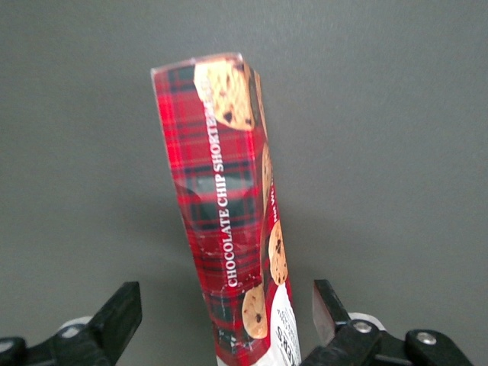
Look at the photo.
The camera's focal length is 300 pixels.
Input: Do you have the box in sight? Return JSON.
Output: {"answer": true}
